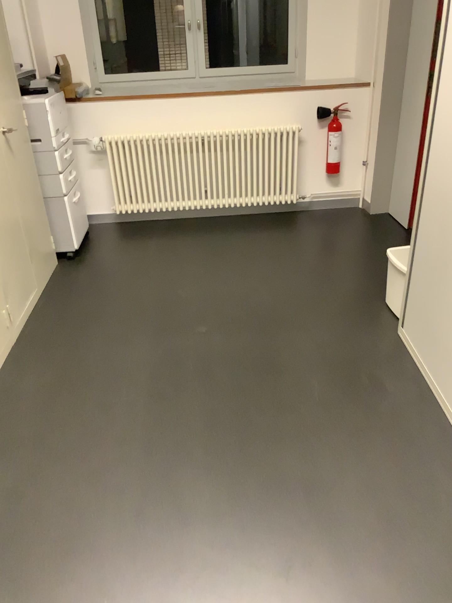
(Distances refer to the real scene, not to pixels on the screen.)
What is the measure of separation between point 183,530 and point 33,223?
2.06 meters

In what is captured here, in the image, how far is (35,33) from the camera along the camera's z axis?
365cm

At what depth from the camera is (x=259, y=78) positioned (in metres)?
4.39

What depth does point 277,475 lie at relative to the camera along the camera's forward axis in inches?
69.3

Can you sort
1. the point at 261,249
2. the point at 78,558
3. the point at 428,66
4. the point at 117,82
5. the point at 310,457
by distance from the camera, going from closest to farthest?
the point at 78,558, the point at 310,457, the point at 428,66, the point at 261,249, the point at 117,82

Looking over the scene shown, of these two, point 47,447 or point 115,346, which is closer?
point 47,447

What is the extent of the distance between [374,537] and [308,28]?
3856mm

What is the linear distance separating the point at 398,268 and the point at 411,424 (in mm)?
803

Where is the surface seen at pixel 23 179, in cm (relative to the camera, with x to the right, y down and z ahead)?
(-114, -66, 284)

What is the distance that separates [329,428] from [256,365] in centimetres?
50

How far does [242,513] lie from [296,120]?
3.15m

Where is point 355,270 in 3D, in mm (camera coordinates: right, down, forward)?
(828, -152, 3182)

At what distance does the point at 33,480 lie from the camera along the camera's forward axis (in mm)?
1785

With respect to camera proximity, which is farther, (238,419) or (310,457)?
(238,419)

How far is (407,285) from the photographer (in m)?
2.34

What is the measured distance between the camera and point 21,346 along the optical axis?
2.56m

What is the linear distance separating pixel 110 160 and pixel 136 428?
250cm

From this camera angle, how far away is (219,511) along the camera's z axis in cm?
164

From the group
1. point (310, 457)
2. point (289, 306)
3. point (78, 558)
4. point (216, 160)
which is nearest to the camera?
point (78, 558)

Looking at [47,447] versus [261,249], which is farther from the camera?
[261,249]

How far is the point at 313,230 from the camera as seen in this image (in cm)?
381

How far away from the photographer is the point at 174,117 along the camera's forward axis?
3.86m

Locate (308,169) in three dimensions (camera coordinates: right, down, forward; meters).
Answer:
(0.68, -1.03, 4.12)
